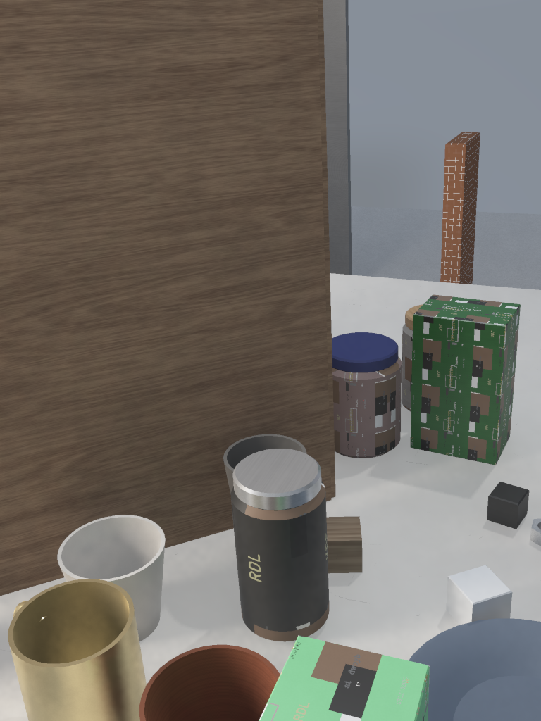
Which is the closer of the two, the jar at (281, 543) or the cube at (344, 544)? the jar
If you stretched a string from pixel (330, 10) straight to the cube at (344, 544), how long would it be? 117.8 inches
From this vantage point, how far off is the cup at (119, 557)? 25.9 inches
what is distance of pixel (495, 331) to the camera 30.3 inches
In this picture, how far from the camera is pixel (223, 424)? 27.8 inches
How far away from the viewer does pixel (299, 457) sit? 23.5 inches
